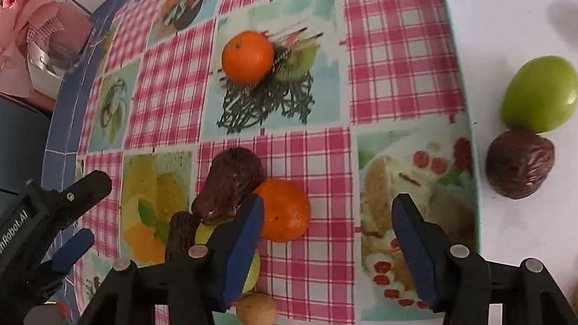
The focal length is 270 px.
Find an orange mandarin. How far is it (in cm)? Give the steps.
Location: (282, 210)
Edges: (279, 178), (289, 241)
Size in the image = √((289 - 279)² + (241 - 178)²) = 64 px
Actual size ≈ 3.5 cm
Distance from the camera = focal length × actual size / size in the image = 270 × 3.5 / 64 = 14.8 cm
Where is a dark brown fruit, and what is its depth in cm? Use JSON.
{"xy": [228, 184], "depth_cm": 14.1}
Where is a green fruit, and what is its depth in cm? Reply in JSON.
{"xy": [539, 93], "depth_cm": 10.0}
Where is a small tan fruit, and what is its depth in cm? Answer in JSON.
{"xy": [256, 310], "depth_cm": 12.8}
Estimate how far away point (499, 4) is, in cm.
14.8
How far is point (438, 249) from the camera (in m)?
0.073
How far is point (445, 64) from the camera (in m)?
0.156
